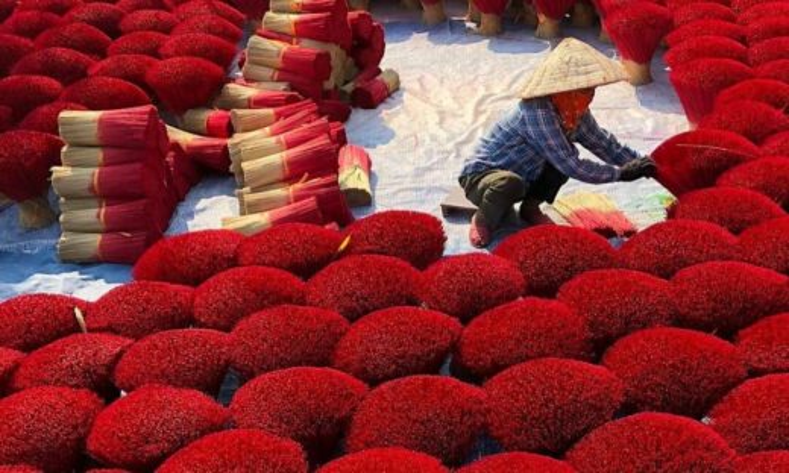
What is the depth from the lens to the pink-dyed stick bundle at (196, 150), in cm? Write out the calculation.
Edge pixels: (166, 126), (229, 171)
Actual size across the view ≈ 23.8 cm
Size in pixels = √((229 − 166)² + (171 − 126)²) = 77 px
Focal length ≈ 900 px
Depth = focal length × actual size ÷ size in pixels = 900 × 23.8 ÷ 77 = 278.2 cm
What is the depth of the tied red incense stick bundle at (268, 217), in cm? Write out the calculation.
Edge pixels: (221, 227), (320, 210)
Actual size across the view ≈ 26.3 cm
Size in pixels = √((320 − 221)² + (227 − 210)²) = 100 px
Depth = focal length × actual size ÷ size in pixels = 900 × 26.3 ÷ 100 = 236.7 cm
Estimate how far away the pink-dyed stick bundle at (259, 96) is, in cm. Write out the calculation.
Edge pixels: (217, 98), (303, 98)
Actual size across the view ≈ 28.0 cm
Size in pixels = 303 − 217 = 86 px
Depth = focal length × actual size ÷ size in pixels = 900 × 28.0 ÷ 86 = 293.0 cm
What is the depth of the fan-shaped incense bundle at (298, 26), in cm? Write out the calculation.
Edge pixels: (261, 25), (334, 28)
Actual size across the view ≈ 24.9 cm
Size in pixels = √((334 − 261)² + (28 − 25)²) = 73 px
Depth = focal length × actual size ÷ size in pixels = 900 × 24.9 ÷ 73 = 307.0 cm
